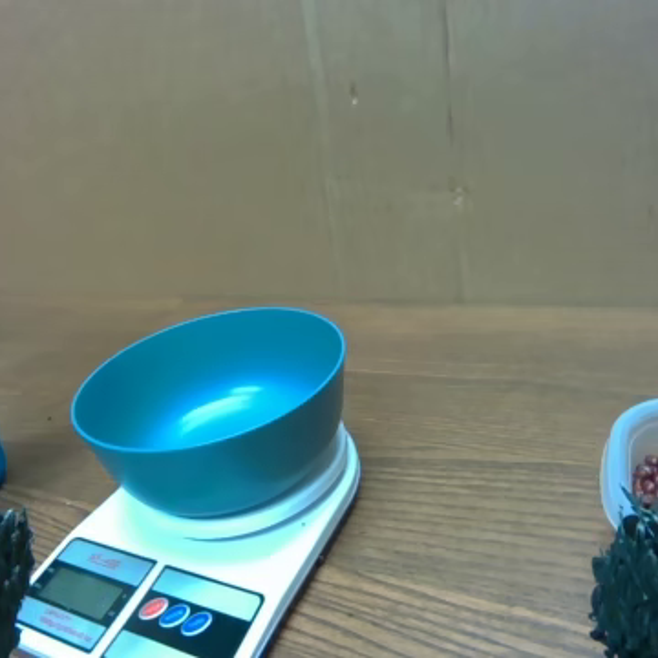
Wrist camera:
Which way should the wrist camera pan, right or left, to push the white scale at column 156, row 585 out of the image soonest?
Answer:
right
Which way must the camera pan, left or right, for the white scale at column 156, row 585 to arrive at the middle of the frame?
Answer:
left
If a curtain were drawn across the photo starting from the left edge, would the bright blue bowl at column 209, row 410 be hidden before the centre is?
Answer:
yes
